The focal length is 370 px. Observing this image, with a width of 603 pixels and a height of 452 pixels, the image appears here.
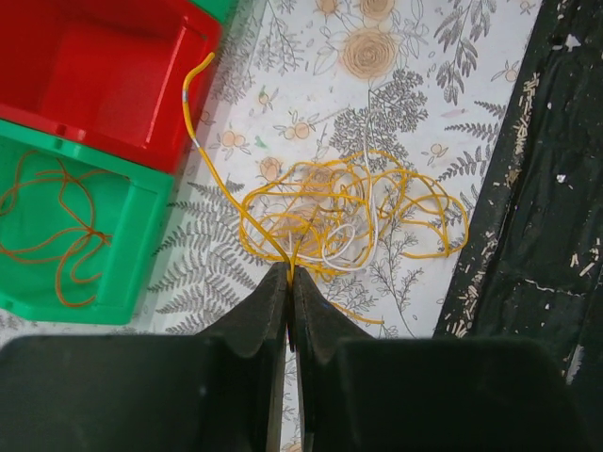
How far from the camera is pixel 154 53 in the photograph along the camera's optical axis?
316 mm

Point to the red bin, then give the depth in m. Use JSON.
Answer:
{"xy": [104, 66], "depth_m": 0.325}

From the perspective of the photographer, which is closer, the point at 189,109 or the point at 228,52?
the point at 189,109

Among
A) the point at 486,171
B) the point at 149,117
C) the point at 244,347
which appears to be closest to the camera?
the point at 244,347

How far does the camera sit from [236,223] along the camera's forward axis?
29.7cm

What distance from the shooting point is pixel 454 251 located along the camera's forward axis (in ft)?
0.866

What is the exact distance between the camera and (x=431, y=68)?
0.898 feet

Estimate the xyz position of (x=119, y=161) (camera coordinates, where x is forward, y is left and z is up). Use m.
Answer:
(0.254, 0.121, 0.047)

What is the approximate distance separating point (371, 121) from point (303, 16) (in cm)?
10.4

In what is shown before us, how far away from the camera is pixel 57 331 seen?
32.6cm

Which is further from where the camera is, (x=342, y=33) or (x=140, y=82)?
(x=140, y=82)

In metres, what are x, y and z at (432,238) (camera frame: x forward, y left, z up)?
(0.268, -0.101, -0.007)

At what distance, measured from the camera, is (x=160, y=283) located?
30.8 cm

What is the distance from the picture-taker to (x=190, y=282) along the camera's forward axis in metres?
0.302

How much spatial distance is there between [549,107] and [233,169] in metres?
0.239

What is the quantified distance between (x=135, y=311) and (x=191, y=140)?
0.497ft

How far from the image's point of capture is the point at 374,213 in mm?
276

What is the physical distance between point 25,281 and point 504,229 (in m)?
0.358

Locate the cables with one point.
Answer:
(324, 221)

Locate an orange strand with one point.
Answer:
[89,229]
